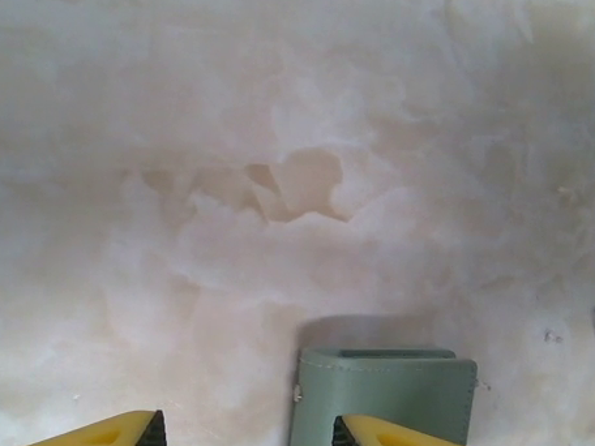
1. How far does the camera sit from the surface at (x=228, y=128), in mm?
Roughly 175 mm.
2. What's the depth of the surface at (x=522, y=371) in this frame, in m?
About 0.252 m.
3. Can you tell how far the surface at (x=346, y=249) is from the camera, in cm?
The camera is 19.9 cm from the surface at (x=346, y=249).
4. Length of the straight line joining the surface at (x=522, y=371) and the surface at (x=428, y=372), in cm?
Approximately 8.8 cm.
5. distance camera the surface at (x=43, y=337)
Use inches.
About 5.6 in.
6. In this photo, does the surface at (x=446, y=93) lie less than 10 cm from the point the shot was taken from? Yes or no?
no
